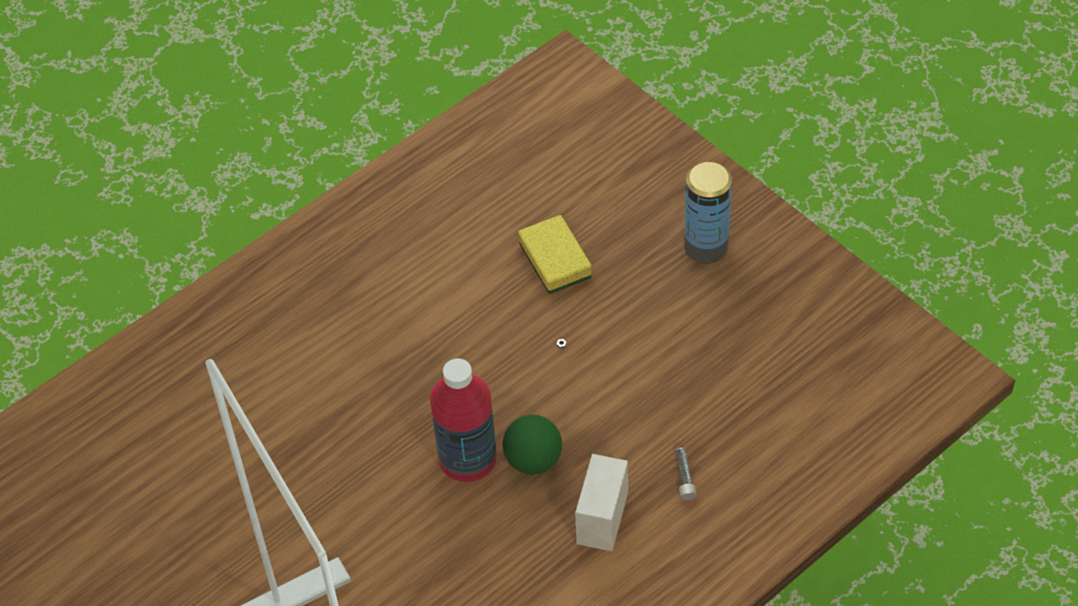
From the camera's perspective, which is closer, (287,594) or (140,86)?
(287,594)

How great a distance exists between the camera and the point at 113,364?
8.047 ft

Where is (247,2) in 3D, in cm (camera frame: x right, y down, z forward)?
(-53.3, -54.9, 381.9)

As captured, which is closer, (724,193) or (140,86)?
(724,193)

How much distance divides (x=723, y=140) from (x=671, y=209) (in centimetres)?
104.3

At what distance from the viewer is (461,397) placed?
2231 millimetres

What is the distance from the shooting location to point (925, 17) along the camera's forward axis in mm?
3735

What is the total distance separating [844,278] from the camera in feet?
8.17

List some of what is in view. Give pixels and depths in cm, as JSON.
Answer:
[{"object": "bolt", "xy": [685, 476], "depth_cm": 231.6}, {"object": "ball", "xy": [532, 444], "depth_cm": 229.2}]

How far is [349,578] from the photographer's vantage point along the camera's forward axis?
226.0cm

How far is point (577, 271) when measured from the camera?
2.48 metres

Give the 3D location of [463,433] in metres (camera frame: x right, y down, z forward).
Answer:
(-0.081, 0.141, 2.258)

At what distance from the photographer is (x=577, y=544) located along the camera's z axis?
2.29 meters

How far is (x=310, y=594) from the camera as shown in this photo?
2.25 metres

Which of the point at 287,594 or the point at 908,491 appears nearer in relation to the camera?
the point at 287,594

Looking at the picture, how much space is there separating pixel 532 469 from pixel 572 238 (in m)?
0.33

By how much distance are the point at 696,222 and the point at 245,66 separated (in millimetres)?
1496

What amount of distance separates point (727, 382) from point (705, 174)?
24.2 cm
